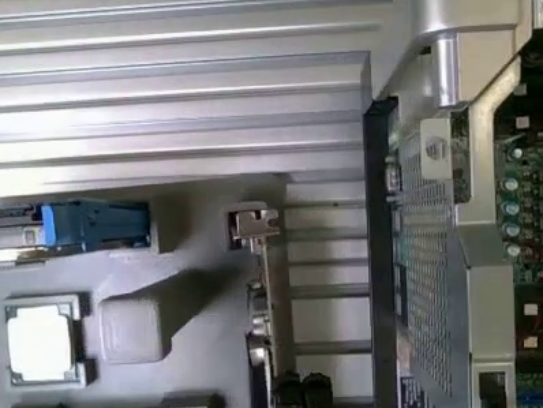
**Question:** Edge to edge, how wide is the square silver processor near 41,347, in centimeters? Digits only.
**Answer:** 4.5

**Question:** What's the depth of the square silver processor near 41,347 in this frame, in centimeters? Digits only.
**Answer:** 36.2

